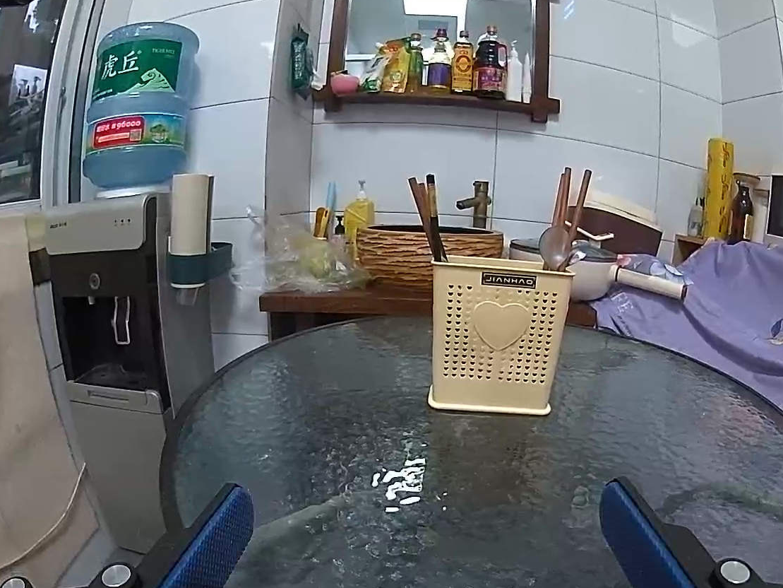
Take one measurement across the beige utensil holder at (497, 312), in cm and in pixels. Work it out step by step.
Actual span ≈ 13.3 cm
Edge pixels: (432, 331), (561, 339)
Apparent span = √((561 − 432)² + (339 − 331)²) = 129 px
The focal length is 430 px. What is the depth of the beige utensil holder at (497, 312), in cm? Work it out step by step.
Depth = focal length × actual span ÷ apparent span = 430 × 13.3 ÷ 129 = 44.3 cm
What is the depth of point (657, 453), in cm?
38.9
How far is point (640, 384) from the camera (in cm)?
55.6
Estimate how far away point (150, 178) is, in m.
0.758
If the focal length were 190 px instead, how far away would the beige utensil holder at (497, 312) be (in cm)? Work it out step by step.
Depth = focal length × actual span ÷ apparent span = 190 × 13.3 ÷ 129 = 19.6 cm
